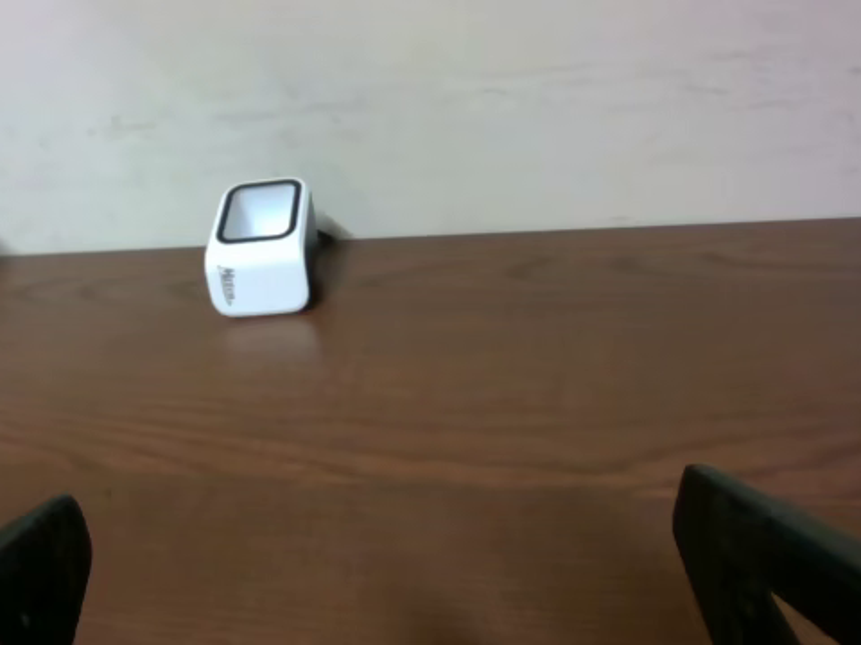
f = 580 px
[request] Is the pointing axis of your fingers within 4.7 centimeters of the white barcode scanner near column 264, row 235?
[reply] No.
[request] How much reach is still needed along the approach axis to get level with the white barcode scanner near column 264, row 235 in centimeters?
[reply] Looks like 41.4 centimeters.
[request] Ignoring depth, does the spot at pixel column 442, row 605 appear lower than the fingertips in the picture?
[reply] Yes.
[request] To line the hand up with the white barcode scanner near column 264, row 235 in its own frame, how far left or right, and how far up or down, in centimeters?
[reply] You'd move 8.9 centimeters left and 7.1 centimeters down.
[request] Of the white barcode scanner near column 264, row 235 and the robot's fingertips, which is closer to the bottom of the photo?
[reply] The robot's fingertips are closer to the bottom edge than the white barcode scanner near column 264, row 235.
